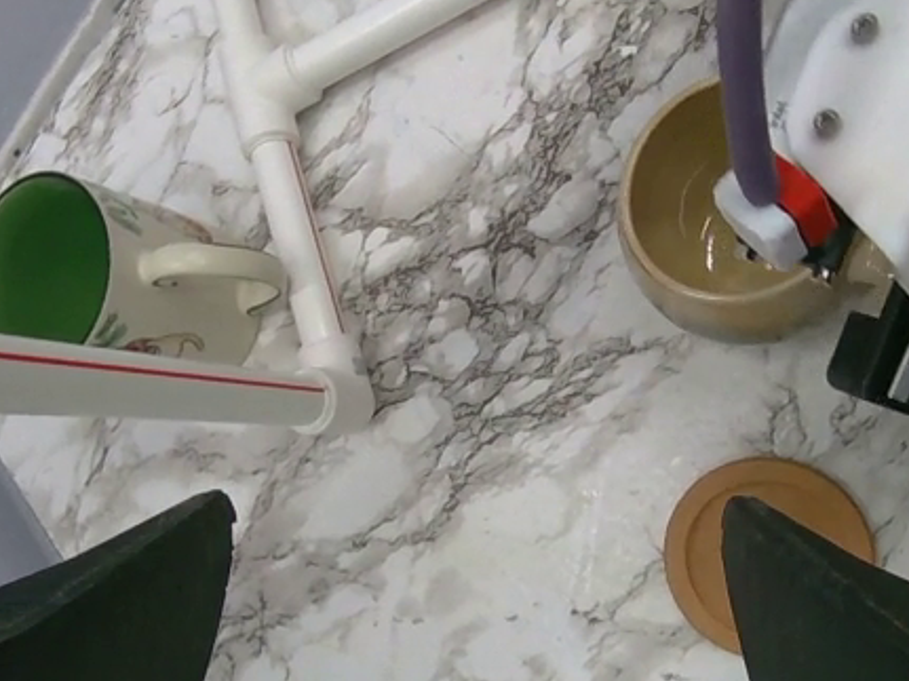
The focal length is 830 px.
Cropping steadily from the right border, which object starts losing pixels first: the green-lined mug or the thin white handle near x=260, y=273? The thin white handle
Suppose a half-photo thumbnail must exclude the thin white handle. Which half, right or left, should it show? Right
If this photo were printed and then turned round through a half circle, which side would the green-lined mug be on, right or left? Right
